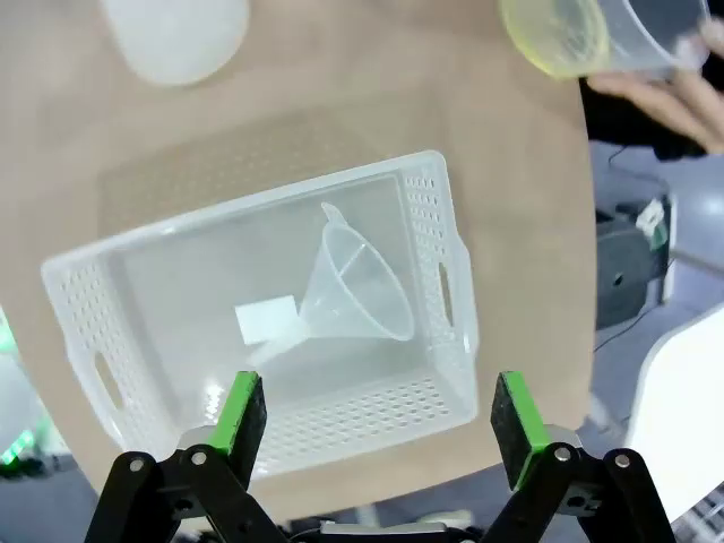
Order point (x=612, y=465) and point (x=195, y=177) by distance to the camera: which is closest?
point (x=612, y=465)
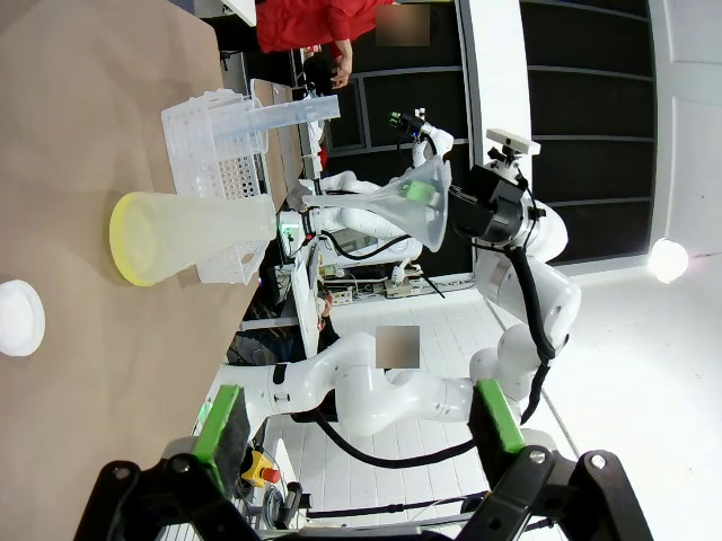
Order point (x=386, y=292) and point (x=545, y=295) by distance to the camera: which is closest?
point (x=545, y=295)
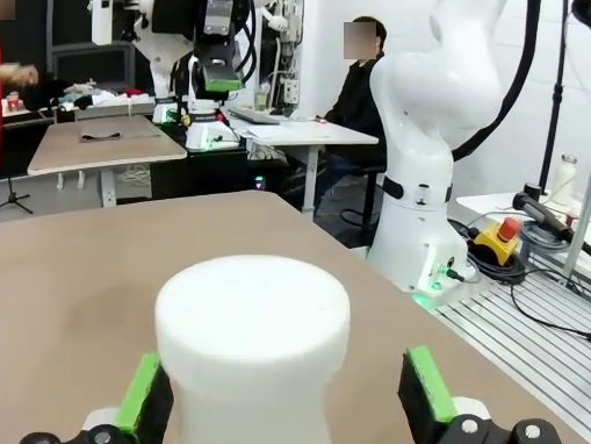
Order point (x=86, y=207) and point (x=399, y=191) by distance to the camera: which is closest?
point (x=399, y=191)
